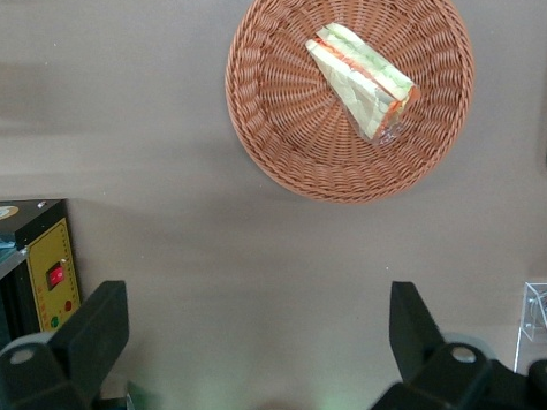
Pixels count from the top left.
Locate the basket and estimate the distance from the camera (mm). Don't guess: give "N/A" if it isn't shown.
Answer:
(270, 111), 574mm
